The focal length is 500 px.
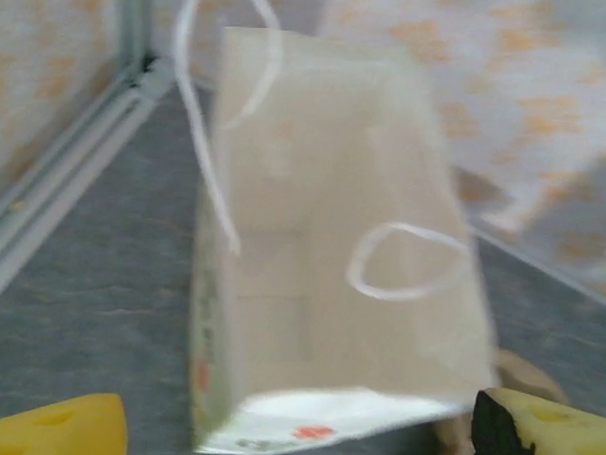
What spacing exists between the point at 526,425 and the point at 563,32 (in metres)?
0.425

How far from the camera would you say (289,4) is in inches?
19.27

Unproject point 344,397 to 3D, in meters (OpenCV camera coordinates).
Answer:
(0.016, 0.067, 0.197)

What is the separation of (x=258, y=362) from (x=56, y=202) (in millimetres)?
249

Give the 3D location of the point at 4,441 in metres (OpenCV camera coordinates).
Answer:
(-0.044, 0.031, 0.071)

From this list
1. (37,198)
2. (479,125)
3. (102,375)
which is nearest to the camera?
(102,375)

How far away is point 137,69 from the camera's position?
1.955ft

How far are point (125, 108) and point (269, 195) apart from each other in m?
0.228

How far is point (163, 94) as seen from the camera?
22.43 inches

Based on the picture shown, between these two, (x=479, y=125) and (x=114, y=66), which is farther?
(x=114, y=66)

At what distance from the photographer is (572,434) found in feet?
0.236

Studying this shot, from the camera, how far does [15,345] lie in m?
0.409

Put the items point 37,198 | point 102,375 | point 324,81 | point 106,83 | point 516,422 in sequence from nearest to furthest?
point 516,422 < point 324,81 < point 102,375 < point 37,198 < point 106,83

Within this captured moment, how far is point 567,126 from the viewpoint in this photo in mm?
474

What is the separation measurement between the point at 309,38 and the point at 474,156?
0.314 metres

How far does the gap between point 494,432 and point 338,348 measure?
328 millimetres

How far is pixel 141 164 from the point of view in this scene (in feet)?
1.699

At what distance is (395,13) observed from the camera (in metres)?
0.454

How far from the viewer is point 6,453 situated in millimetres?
70

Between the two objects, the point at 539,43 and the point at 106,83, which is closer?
the point at 539,43

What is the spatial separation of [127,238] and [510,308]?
0.417 meters

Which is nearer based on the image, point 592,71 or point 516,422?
point 516,422

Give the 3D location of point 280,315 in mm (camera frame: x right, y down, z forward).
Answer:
(-22, 85, 478)
